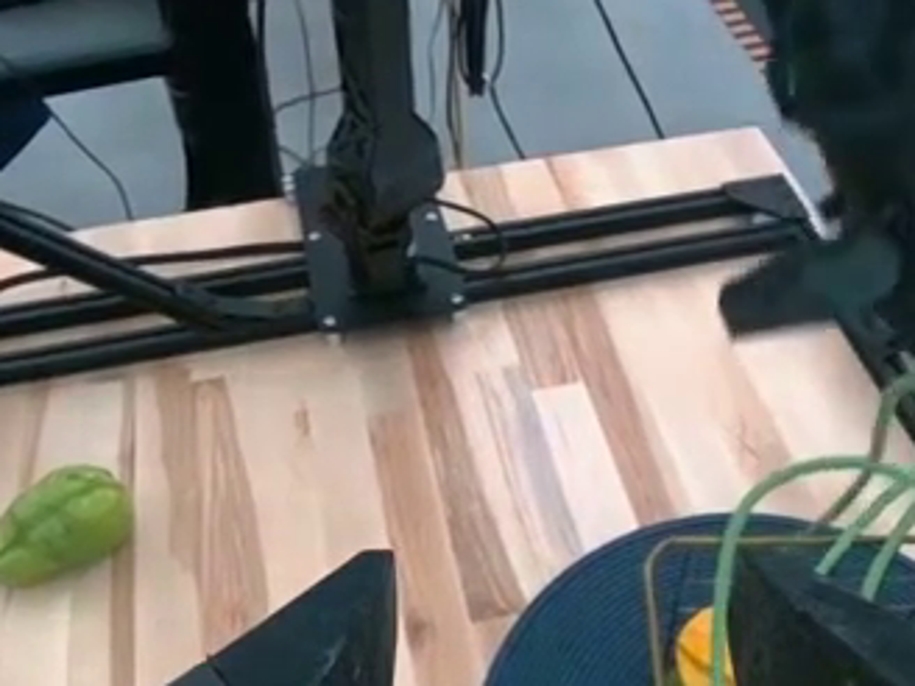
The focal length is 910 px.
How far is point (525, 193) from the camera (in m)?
0.873
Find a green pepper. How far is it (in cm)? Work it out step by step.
Pixel: (62, 528)
Opposite edges: (32, 485), (74, 570)
Span in the image = sqrt((74 - 32)^2 + (570 - 485)^2) = 95 px
Physical span ≈ 6.4 cm
Depth = focal length * physical span / span in the image = 910 * 6.4 / 95 = 61.3 cm
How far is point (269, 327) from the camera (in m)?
0.760
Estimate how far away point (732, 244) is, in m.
0.806
